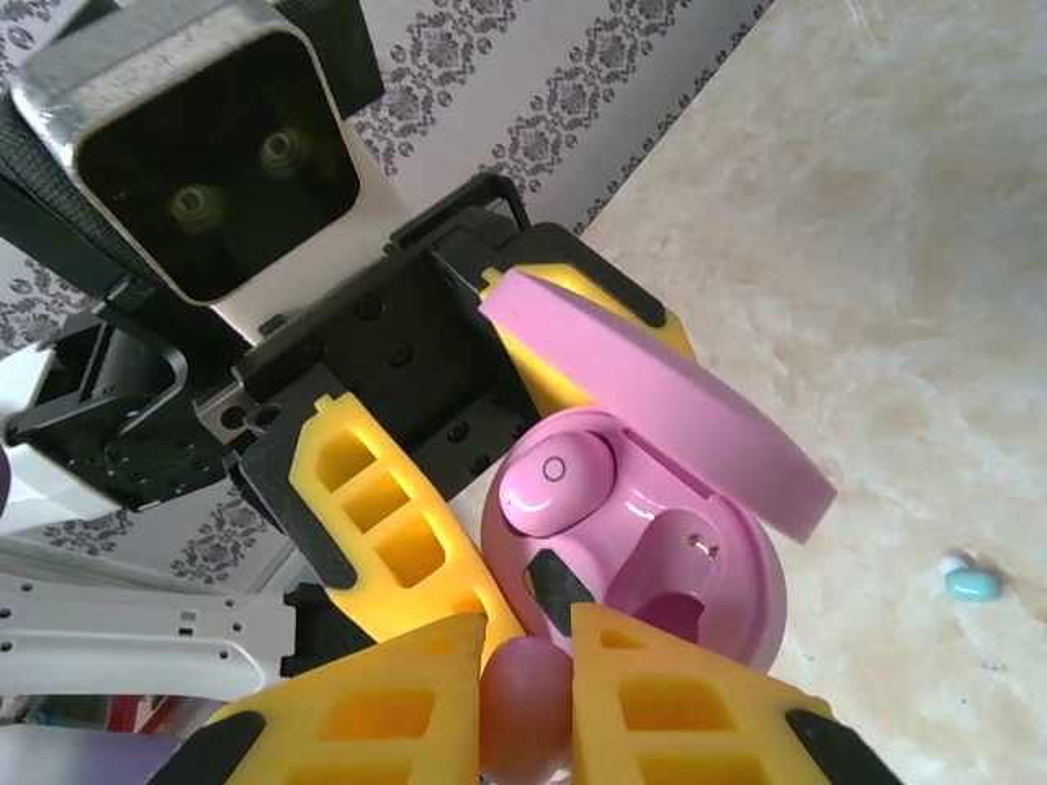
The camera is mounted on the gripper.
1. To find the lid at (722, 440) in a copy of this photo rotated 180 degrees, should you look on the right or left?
left
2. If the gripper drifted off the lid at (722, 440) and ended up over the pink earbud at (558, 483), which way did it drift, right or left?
left
